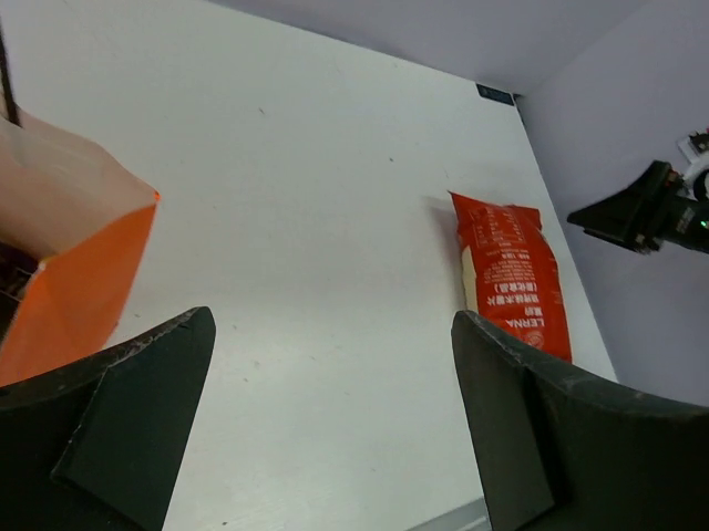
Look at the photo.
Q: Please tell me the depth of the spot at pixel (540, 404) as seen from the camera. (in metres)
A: 0.08 m
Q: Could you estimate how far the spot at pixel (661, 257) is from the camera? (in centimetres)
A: 75 cm
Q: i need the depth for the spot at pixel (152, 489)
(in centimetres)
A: 11 cm
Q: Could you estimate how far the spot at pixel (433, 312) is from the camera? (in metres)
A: 0.60 m
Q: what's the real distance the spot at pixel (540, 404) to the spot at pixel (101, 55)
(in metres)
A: 0.58 m
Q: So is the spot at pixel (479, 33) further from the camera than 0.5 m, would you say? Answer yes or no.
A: Yes
